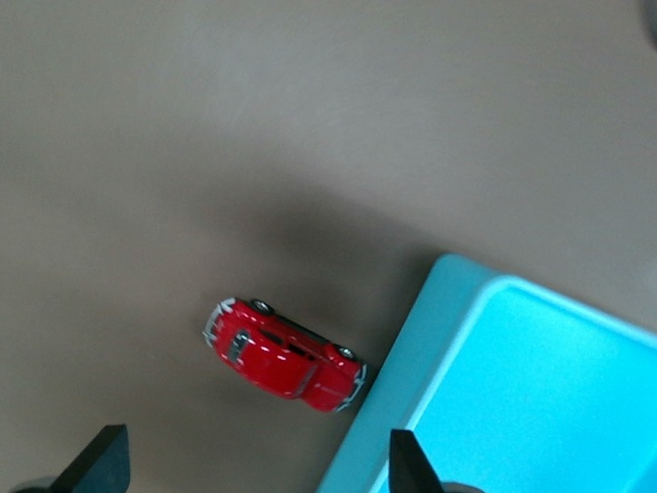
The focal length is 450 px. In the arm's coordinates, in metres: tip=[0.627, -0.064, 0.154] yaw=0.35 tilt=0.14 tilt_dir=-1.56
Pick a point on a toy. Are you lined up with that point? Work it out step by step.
Toy: at (283, 356)
Where the gripper would land: (285, 304)
Error right in the picture ≈ 0.000 m
Error up in the picture ≈ -0.024 m
Picture right, in the arm's axes = (cos(yaw), sin(yaw)) = (cos(0.35), sin(0.35)) = (0.939, 0.343)
Picture up, in the arm's axes = (-sin(yaw), cos(yaw)) = (-0.343, 0.939)
Move = error right × picture right + error up × picture up = 0.000 × (0.939, 0.343) + (-0.024) × (-0.343, 0.939) = (0.008, -0.023) m
New position = tip + move = (0.627, -0.064) + (0.008, -0.023) = (0.635, -0.087) m
Length of the move = √(0.008² + (-0.023)²) = 0.024 m
Lined up (within 0.02 m)? 0.024 ≥ 0.02, so no
